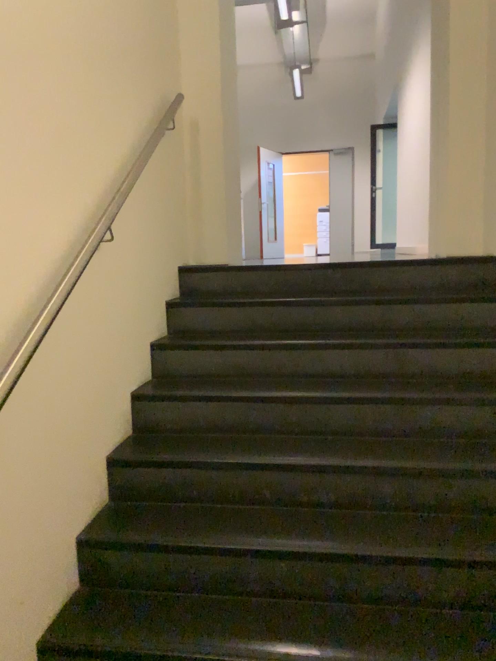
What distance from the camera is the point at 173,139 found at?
284 cm

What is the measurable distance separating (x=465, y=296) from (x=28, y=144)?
1971 mm

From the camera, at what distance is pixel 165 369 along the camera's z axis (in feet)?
8.03

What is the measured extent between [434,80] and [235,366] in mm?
2183

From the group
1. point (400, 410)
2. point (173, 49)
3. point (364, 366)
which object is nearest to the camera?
point (400, 410)

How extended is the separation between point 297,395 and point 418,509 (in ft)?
2.14

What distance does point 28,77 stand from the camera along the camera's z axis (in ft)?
4.87

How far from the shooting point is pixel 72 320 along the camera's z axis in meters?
1.73

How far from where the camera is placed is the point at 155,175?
8.32ft

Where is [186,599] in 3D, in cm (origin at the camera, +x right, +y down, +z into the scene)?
(-19, 85, 168)

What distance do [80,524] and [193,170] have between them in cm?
214

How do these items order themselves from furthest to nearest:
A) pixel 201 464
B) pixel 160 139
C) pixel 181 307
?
pixel 181 307, pixel 160 139, pixel 201 464

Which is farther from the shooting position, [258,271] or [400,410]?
[258,271]

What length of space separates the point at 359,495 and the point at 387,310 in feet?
3.28

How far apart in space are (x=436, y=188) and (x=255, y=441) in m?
1.87

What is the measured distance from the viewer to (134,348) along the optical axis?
2.30 metres

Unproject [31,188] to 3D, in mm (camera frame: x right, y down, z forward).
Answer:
(-587, -366, 1491)

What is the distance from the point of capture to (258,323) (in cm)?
261

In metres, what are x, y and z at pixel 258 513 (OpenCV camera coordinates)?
(0.04, 0.65, 1.88)

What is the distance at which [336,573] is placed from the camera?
1660 mm

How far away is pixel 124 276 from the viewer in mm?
2188

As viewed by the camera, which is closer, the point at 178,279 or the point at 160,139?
the point at 160,139

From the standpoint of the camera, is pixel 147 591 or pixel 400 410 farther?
pixel 400 410
